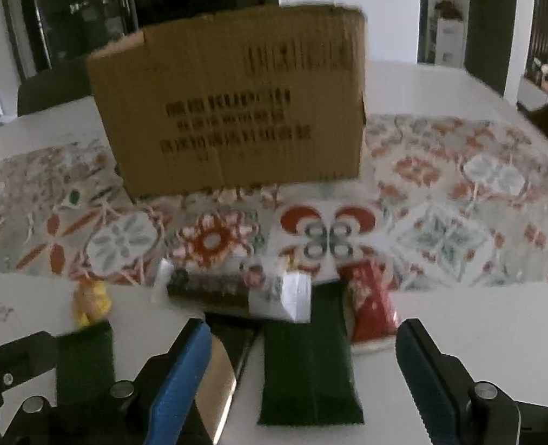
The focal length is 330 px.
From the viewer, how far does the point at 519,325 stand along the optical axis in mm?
168

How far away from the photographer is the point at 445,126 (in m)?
0.380

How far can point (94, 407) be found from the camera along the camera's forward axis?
6.4 cm

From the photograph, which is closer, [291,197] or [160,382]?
[160,382]

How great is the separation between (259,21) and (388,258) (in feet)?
0.639

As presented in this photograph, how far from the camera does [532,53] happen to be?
64.94 inches

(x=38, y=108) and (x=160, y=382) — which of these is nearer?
(x=160, y=382)

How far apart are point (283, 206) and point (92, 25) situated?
1804 mm

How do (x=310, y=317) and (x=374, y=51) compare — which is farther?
(x=374, y=51)

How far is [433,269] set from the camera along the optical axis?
0.215 m

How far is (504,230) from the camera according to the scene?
23.3cm

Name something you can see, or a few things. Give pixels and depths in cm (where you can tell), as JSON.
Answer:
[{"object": "red pack", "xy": [369, 304], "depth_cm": 18.1}, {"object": "clear-wrapped dark pack", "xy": [234, 290]}, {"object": "shiny dark pack", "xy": [223, 379], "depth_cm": 16.5}, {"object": "brown cardboard box", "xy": [239, 114], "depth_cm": 26.1}]

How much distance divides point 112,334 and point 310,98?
0.747 feet

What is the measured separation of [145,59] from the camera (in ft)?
0.738

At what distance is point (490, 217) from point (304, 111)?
7.26 inches

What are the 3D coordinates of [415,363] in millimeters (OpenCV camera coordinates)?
(40, 41, 84)

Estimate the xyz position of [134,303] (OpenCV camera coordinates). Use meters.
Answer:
(-0.103, 0.057, 0.224)

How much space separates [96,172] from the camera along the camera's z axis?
389 millimetres
